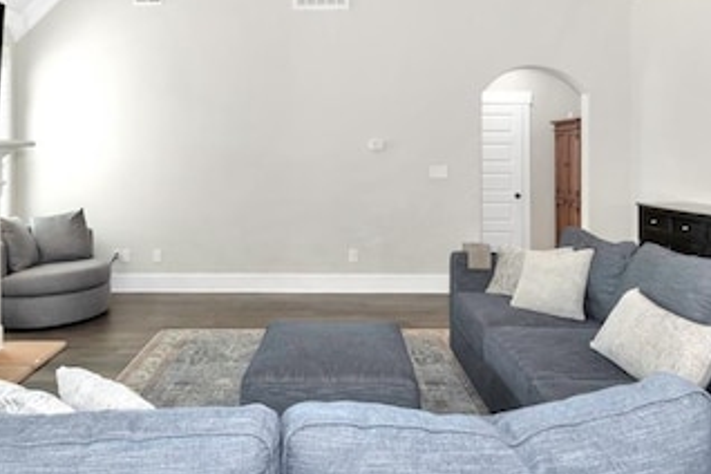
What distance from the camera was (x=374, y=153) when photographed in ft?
20.3

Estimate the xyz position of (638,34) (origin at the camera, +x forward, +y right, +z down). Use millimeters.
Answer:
(6063, 2554, -1848)

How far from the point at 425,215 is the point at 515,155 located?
257 cm

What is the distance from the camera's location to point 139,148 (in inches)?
240

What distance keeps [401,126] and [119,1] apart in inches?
112

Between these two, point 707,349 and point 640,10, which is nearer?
point 707,349

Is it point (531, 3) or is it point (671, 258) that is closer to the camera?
point (671, 258)

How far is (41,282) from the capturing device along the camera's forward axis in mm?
4941

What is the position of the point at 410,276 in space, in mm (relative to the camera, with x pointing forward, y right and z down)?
(6325, 490, 330)

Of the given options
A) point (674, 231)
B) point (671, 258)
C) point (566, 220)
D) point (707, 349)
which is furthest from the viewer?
point (566, 220)

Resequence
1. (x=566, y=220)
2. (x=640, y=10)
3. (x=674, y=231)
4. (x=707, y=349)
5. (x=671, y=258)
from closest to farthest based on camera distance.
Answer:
(x=707, y=349), (x=671, y=258), (x=674, y=231), (x=640, y=10), (x=566, y=220)

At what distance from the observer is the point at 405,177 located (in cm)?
623

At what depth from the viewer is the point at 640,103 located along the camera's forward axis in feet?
20.1

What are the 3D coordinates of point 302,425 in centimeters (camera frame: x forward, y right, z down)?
(116, -9, 31)

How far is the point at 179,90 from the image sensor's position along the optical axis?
19.8ft

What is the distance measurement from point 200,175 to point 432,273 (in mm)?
2325

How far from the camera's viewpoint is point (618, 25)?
6.15 metres

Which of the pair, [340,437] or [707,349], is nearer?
[340,437]

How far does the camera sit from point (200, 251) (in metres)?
6.26

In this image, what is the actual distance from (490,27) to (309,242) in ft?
8.48

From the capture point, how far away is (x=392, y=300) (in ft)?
19.8

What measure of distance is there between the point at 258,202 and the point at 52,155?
6.44ft

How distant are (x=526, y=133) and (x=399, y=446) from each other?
24.8ft
